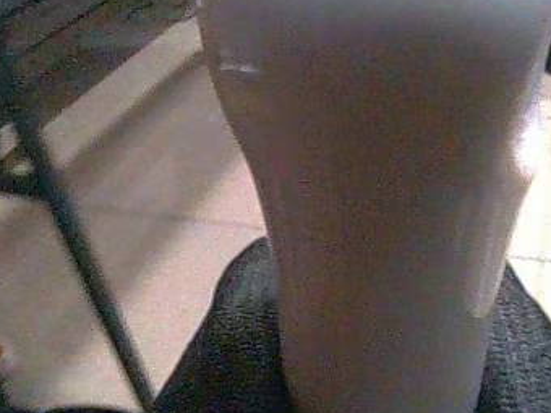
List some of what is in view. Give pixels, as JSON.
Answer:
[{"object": "broom handle", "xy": [397, 159]}]

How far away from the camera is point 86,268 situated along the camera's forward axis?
2.569ft

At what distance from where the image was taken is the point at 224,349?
0.217 feet

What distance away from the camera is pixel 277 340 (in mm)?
67

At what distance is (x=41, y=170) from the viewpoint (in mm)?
704

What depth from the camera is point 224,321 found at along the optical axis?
0.229 ft

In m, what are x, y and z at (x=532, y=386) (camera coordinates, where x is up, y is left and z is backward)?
(-0.017, -0.025, -0.062)

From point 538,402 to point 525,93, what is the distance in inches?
1.20

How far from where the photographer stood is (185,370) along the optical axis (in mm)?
68

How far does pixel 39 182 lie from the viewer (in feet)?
2.348

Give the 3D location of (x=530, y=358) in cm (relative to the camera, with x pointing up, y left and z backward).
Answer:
(-1.5, -2.5, -6.4)

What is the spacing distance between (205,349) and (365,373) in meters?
0.019

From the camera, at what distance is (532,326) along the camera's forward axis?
68mm
